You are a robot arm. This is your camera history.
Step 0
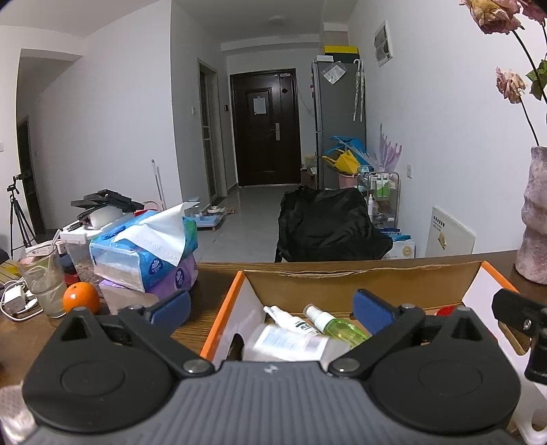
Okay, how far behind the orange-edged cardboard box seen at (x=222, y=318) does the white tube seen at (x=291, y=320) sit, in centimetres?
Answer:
Seen from the camera, the white tube seen at (x=291, y=320) lies further off than the orange-edged cardboard box seen at (x=222, y=318) by about 5.8 centimetres.
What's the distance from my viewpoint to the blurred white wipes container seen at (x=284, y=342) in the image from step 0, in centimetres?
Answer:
In camera coordinates, the blurred white wipes container seen at (x=284, y=342) in the image from step 0 has a depth of 19.3 centimetres.
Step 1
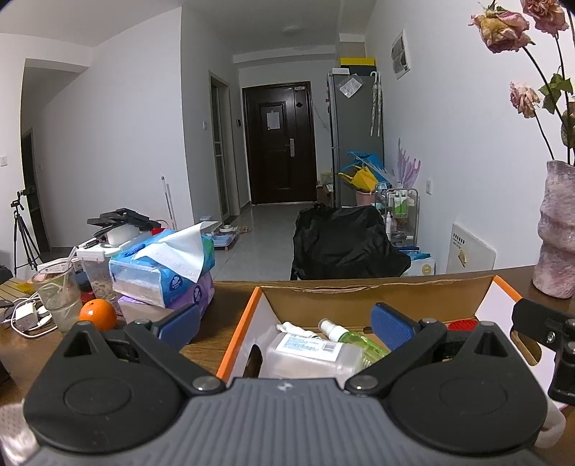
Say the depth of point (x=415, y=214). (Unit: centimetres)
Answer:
Point (x=415, y=214) sits 178.5 centimetres from the camera.
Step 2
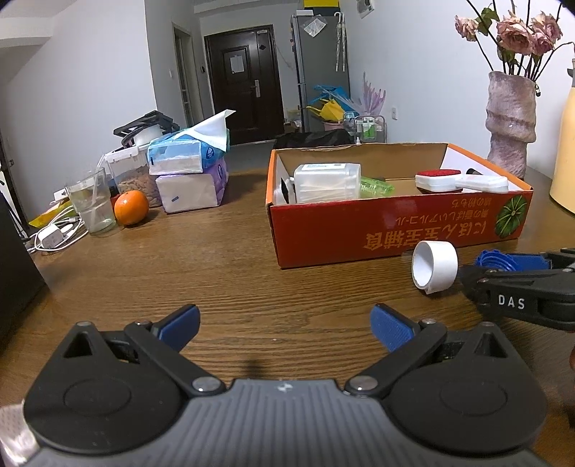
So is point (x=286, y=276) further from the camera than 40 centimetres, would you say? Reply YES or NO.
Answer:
NO
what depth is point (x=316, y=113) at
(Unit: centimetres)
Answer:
The distance from the camera to point (x=316, y=113) is 254.6 centimetres.
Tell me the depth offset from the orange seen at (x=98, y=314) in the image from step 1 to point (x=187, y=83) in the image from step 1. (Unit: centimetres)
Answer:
Point (x=187, y=83) in the image from step 1 is more remote from the camera than the orange seen at (x=98, y=314) in the image from step 1 by 196.3 centimetres.
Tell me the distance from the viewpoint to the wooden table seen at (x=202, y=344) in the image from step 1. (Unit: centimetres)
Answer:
The wooden table seen at (x=202, y=344) in the image from step 1 sits 32.6 centimetres from the camera.
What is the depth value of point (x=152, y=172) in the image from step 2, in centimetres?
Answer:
The depth of point (x=152, y=172) in the image from step 2 is 39.8 centimetres.
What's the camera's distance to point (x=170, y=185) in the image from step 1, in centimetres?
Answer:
The range from the camera to point (x=170, y=185) in the image from step 1 is 249.2 centimetres.
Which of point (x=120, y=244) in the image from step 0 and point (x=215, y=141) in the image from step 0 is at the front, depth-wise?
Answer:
Comparing how far point (x=120, y=244) in the image from step 0 and point (x=215, y=141) in the image from step 0 are from the camera, the nearer is point (x=120, y=244) in the image from step 0.
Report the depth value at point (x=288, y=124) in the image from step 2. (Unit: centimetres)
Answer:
From the lens, point (x=288, y=124) in the image from step 2 is about 416.6 centimetres away.
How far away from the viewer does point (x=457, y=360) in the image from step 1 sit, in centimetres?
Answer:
Point (x=457, y=360) in the image from step 1 sits 6.0 centimetres from the camera.
